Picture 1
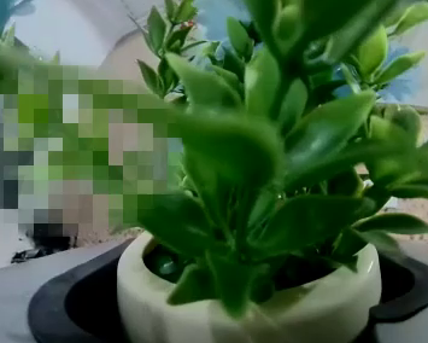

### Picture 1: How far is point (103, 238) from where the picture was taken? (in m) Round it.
About 2.1 metres

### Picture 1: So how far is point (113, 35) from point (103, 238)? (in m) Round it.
About 5.3 metres

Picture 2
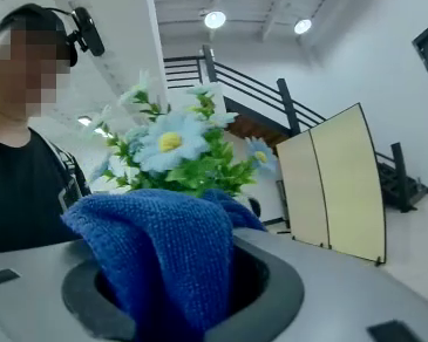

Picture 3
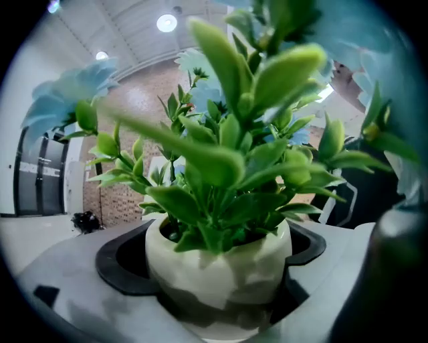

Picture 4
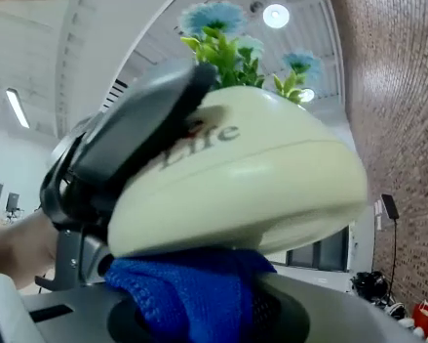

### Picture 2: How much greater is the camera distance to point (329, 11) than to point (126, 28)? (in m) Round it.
About 2.7 metres

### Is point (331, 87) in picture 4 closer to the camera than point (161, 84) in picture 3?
Nope

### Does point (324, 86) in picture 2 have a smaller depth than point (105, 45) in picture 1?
Nope

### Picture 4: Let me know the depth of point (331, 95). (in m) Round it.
About 4.5 metres

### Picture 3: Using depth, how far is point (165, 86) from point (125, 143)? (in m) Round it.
About 1.7 metres

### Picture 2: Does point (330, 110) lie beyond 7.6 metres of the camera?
Nope

